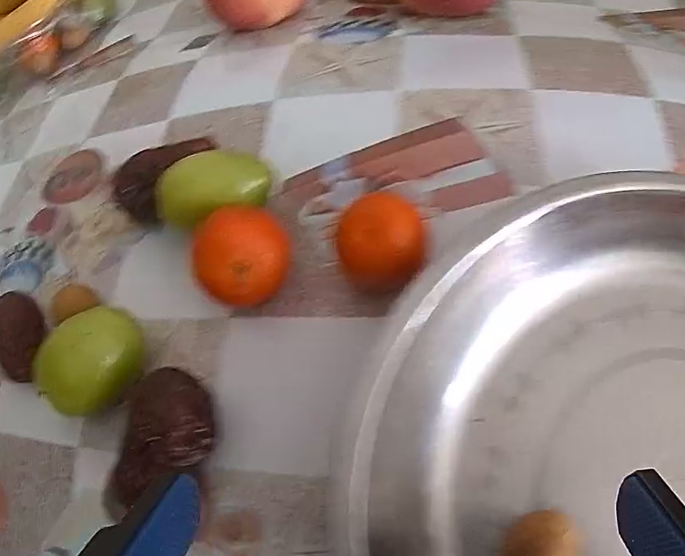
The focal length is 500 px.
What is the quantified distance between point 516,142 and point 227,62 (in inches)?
7.39

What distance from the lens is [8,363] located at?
0.20 m

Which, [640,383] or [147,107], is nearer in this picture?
[640,383]

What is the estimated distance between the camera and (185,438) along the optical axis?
157 millimetres

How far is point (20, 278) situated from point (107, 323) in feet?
0.40

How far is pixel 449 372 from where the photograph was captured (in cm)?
16.5

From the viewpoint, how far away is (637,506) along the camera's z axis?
88 millimetres

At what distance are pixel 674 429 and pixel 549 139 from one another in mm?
140

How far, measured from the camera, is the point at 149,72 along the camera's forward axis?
1.026 ft

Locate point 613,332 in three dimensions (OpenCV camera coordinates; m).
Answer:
(0.103, 0.019, 0.169)

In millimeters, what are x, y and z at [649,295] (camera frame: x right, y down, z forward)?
(121, 5, 171)

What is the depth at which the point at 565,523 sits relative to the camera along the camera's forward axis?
125 millimetres

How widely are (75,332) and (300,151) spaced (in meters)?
0.13

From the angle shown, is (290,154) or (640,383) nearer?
(640,383)

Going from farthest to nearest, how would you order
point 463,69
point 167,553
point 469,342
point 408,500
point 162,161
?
point 463,69 → point 162,161 → point 469,342 → point 408,500 → point 167,553

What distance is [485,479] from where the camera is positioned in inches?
6.06

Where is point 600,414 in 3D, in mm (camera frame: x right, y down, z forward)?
(92, 48, 156)

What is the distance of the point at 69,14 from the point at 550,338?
0.44 meters

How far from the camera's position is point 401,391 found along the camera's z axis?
150mm

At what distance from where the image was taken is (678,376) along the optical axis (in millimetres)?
156

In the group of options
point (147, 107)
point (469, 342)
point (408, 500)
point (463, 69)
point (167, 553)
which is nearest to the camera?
point (167, 553)

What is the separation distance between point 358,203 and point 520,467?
111 millimetres

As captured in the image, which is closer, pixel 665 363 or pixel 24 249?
pixel 665 363
